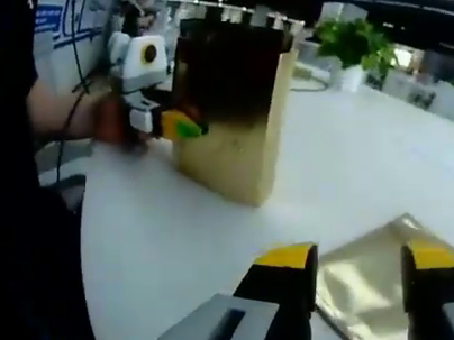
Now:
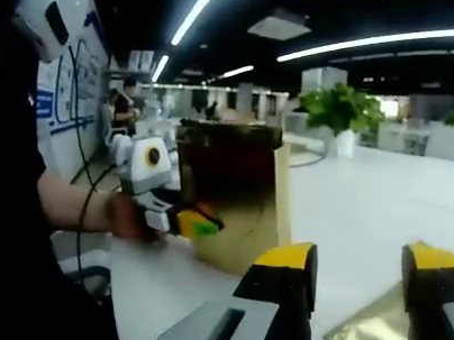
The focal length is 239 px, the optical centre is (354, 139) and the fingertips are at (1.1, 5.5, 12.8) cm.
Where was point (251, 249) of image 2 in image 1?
[235, 164]
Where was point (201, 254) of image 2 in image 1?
[183, 164]
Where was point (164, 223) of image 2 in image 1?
[147, 123]
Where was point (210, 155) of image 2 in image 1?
[210, 52]
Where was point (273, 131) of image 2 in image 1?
[279, 35]
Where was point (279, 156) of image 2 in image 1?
[283, 63]
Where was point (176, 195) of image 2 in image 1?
[166, 96]
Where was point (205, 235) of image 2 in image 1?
[187, 138]
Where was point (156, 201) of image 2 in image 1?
[144, 100]
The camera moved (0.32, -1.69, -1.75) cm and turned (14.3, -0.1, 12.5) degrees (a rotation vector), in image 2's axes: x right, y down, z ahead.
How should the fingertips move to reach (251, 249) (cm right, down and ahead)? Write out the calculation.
Same point in image 1: (235, 164)
Lens distortion: too large to triangulate
Depth by eye ≈ 21.1 cm
Right of the camera ≈ -10.7 cm
Down from the camera ≈ 11.5 cm
From the fingertips = (right, down, depth) - fingertips = (-10.7, 11.5, 21.1) - (1.1, 5.5, 12.8) = (-11.8, 6.0, 8.3) cm
Would the fingertips close on that exact spot? no
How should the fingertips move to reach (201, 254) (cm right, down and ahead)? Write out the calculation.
Same point in image 1: (183, 164)
Lens distortion: too large to triangulate
Depth by eye ≈ 22.0 cm
Right of the camera ≈ -18.5 cm
Down from the camera ≈ 14.0 cm
From the fingertips = (right, down, depth) - fingertips = (-18.5, 14.0, 22.0) - (1.1, 5.5, 12.8) = (-19.6, 8.5, 9.2) cm
Would the fingertips close on that exact spot? no
